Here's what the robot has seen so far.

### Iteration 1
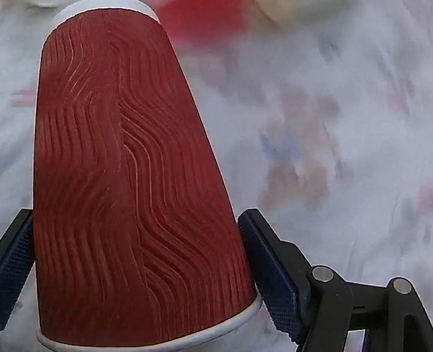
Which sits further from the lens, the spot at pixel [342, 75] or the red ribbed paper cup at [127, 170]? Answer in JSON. {"value": "spot at pixel [342, 75]"}

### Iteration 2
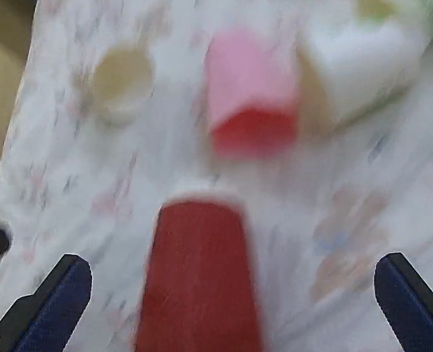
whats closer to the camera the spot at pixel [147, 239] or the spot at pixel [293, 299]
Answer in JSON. {"value": "spot at pixel [293, 299]"}
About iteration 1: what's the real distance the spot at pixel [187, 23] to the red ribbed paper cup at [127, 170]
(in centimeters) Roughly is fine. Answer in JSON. {"value_cm": 12}
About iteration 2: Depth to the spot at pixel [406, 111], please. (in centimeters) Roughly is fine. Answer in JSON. {"value_cm": 25}
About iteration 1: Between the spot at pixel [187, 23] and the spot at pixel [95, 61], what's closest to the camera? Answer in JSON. {"value": "spot at pixel [95, 61]"}
